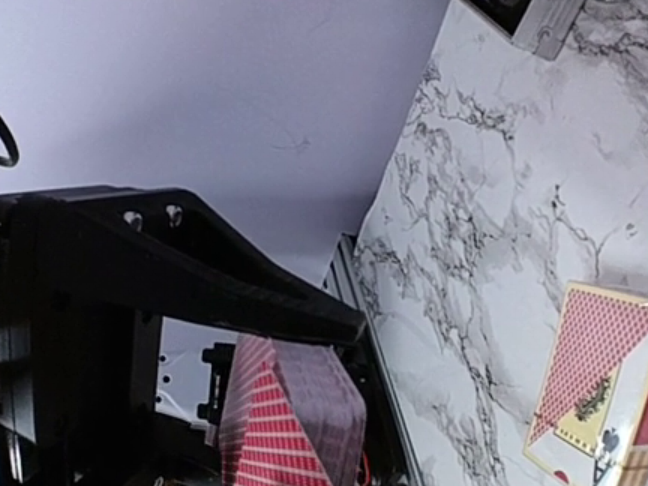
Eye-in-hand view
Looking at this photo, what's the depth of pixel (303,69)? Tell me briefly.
Along the camera's viewing axis, pixel (303,69) is 0.513 meters out.
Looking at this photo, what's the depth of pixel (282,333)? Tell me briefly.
Along the camera's viewing axis, pixel (282,333) is 0.118 meters out.
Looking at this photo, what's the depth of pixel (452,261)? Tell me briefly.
Along the camera's viewing axis, pixel (452,261) is 0.378 meters out.
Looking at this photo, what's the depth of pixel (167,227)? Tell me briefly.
Along the camera's viewing axis, pixel (167,227) is 0.148 meters out.
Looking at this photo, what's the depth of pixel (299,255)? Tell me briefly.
Along the camera's viewing axis, pixel (299,255) is 0.651 meters out.
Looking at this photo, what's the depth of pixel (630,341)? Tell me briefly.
Along the camera's viewing axis, pixel (630,341) is 0.185 meters out.
